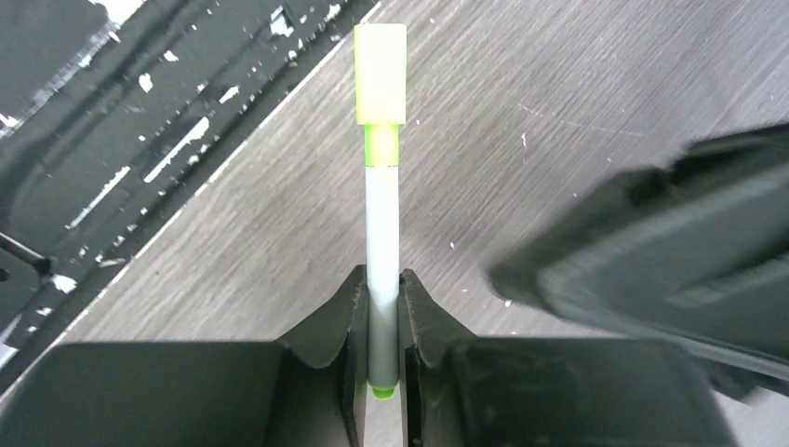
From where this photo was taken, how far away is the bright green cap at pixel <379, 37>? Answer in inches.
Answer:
3.8
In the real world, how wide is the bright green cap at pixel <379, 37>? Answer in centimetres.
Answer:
1.3
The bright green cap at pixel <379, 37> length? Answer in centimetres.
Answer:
2.3
